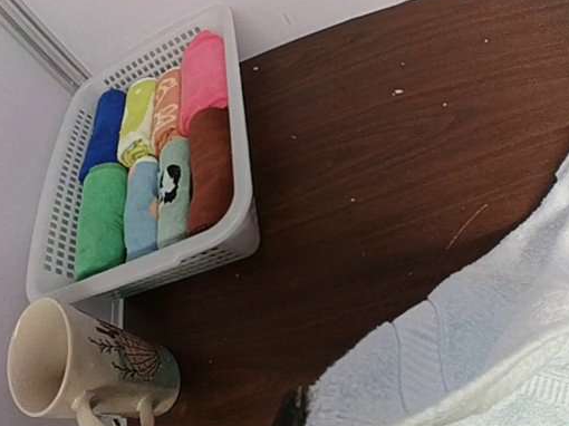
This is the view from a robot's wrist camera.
what's the real distance the surface at (36, 224) to the surface at (309, 45)
Use cm.
Roughly 41.4 centimeters in a straight line.
does the camera sit more than 20 centimeters from the surface at (307, 226)
yes
The surface at (307, 226) and the surface at (129, 386): distance? Use cm.
Close to 21.1 centimeters.
20 centimeters — is the surface at (36, 224) closer than that to the camera?
no
Guess how far the surface at (246, 395) is from the lens. Use cm.
The depth is 29.5 centimeters.
Please report the distance between the lens and the surface at (129, 386). Use cm.
Looks like 25.9 centimeters.
How far back from the lens is the surface at (345, 276)? Use cm.
It's roughly 31.3 centimeters from the lens.
Tell me the distance between the camera and the surface at (309, 45). Use cm.
Estimated at 48.4 centimeters.
